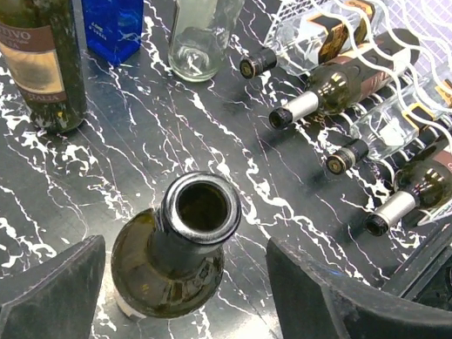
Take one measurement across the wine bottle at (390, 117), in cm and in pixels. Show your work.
Physical size ≈ 6.2 cm
Edge pixels: (381, 104), (407, 142)
Size in pixels = √((407 - 381)² + (142 - 104)²) = 46 px
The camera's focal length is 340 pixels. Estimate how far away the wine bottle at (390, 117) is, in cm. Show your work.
Depth = focal length · physical size / size in pixels = 340 · 6.2 / 46 = 45.8 cm
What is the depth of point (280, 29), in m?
0.484
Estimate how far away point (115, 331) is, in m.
0.371
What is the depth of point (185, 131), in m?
0.475
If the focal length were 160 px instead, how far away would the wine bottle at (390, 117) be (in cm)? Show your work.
Depth = focal length · physical size / size in pixels = 160 · 6.2 / 46 = 21.6 cm
